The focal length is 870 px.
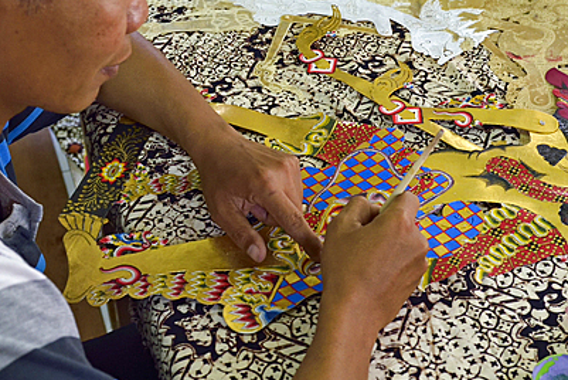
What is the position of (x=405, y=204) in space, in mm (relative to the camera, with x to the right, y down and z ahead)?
(137, 16, 966)

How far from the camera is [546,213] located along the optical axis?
3.65 feet

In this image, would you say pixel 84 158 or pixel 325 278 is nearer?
pixel 325 278

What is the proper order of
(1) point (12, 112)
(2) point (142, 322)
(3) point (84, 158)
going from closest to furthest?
(1) point (12, 112)
(2) point (142, 322)
(3) point (84, 158)

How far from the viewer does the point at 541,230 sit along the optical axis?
109 centimetres

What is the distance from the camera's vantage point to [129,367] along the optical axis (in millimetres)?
1244

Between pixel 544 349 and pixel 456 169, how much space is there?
31cm

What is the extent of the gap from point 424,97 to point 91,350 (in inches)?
24.1

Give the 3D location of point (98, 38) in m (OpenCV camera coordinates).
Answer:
(-0.17, -0.14, 0.80)

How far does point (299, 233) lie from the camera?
3.44 ft

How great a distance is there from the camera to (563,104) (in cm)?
131

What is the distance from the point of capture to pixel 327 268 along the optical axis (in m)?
0.94

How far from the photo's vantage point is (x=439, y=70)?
138cm

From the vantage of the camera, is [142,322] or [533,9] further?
[533,9]

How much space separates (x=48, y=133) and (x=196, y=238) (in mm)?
918

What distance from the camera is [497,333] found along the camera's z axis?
968 mm

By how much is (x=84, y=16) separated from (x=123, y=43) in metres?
0.08

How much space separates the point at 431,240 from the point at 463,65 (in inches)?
16.3

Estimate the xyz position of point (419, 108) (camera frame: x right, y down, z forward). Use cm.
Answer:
(21, -12, 130)

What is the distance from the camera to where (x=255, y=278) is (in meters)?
1.03

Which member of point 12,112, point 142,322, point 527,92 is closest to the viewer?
point 12,112

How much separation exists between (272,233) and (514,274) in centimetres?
30

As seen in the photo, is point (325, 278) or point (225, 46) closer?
point (325, 278)
